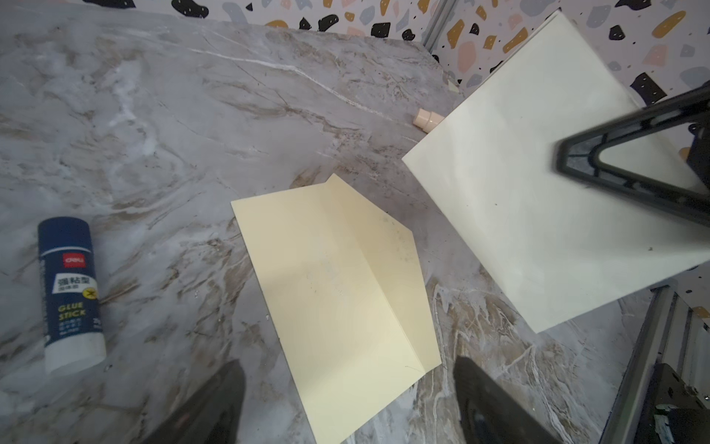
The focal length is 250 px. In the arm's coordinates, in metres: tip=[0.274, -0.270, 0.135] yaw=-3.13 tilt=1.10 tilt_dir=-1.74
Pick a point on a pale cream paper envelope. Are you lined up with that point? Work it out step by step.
Pale cream paper envelope: at (331, 252)
Spot straight below the gripper: (294, 398)
Offset right in the image: about 0.023 m
Offset up in the image: about 0.122 m
Image right, in the arm's axes = (cos(yaw), sin(yaw)) = (cos(-3.13), sin(-3.13)) = (-1.000, -0.012)
Image up, in the arm's axes = (-sin(yaw), cos(yaw)) = (0.012, -1.000)
Move = offset right * image right + offset up * image up = 0.023 * (-1.000, -0.012) + 0.122 * (0.012, -1.000) = (-0.022, -0.122) m
Target = tip + move = (0.274, -0.270) + (-0.022, -0.122) = (0.252, -0.392) m
Distance to move = sqrt((-0.022)^2 + (-0.122)^2) = 0.124 m
Lined up (within 0.02 m)? 0.124 >= 0.02, so no
